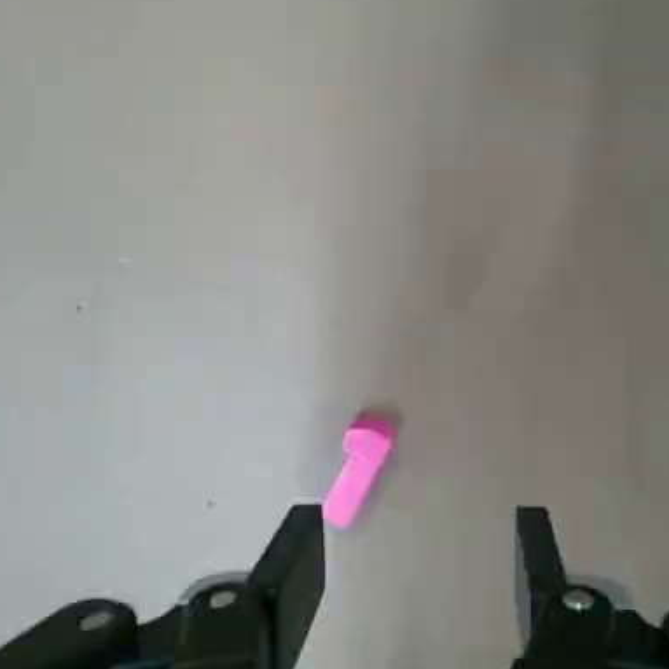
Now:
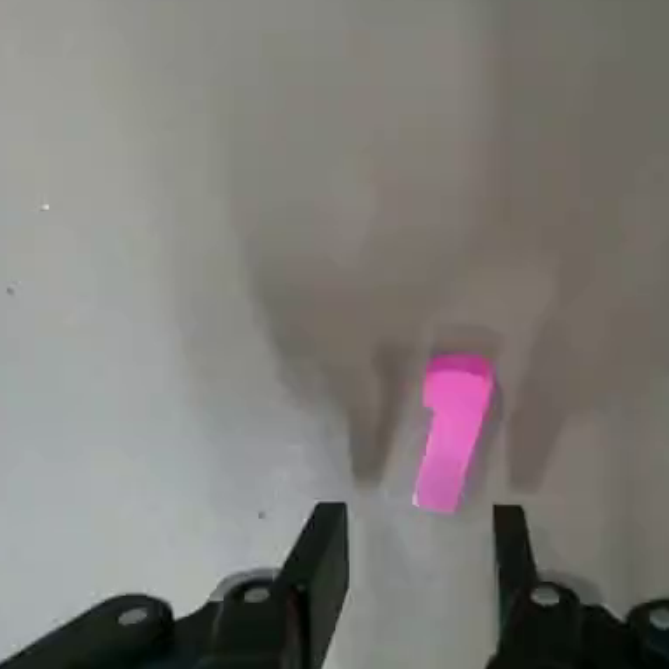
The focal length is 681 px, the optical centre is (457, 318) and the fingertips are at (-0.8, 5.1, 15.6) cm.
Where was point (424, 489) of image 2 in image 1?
[330, 513]
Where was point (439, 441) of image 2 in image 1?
[347, 475]
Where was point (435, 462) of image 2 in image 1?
[341, 490]
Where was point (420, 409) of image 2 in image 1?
[338, 453]
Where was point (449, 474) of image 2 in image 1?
[347, 504]
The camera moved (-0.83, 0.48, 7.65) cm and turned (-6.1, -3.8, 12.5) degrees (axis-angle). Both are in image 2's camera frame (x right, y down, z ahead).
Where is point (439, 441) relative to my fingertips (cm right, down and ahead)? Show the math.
Match in image 1: (347, 475)
Lens distortion: small
With the camera's turn undone = (347, 475) rotated by (6.1, 3.8, -12.5) degrees = (422, 414)
Disparity in y = 414 - 441 = -27 px
Pixels from centre = 414 - 318 = 96 px
Depth = (focal length * move down - pixels from centre * move ahead) / disparity = (681 * 0.48 - 96 * 7.65) / (-27) = (326.88 - 734.4) / (-27) = -407.52 / (-27) = 15.1 cm
Right of the camera = (x - centre x) * depth / focal length = (439 - 457) * 15.1 / 681 = -0.4 cm
Down from the camera = (y - centre y) * depth / focal length = (441 - 318) * 15.1 / 681 = 2.7 cm
From the fingertips = (right, down, depth) - fingertips = (-0.4, 2.7, 15.1) - (-0.8, 5.1, 15.6) = (0.4, -2.4, -0.5) cm
Is that point where the fingertips would close? no
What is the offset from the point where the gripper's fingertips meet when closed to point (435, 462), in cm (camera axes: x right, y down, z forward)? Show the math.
Match in image 1: (341, 490)
Lens distortion: small
With the camera's turn undone = (341, 490) rotated by (6.1, 3.8, -12.5) degrees = (420, 430)
Disparity in y = 430 - 462 = -32 px
Pixels from centre = 430 - 318 = 112 px
Depth = (focal length * move down - pixels from centre * move ahead) / disparity = (681 * 0.48 - 112 * 7.65) / (-32) = (326.88 - 856.8) / (-32) = -529.92 / (-32) = 16.6 cm
Right of the camera = (x - centre x) * depth / focal length = (435 - 457) * 16.6 / 681 = -0.5 cm
Down from the camera = (y - centre y) * depth / focal length = (462 - 318) * 16.6 / 681 = 3.5 cm
From the fingertips = (right, down, depth) - fingertips = (-0.5, 3.5, 16.6) - (-0.8, 5.1, 15.6) = (0.3, -1.6, 1.0) cm
Is that point where the fingertips would close? maybe
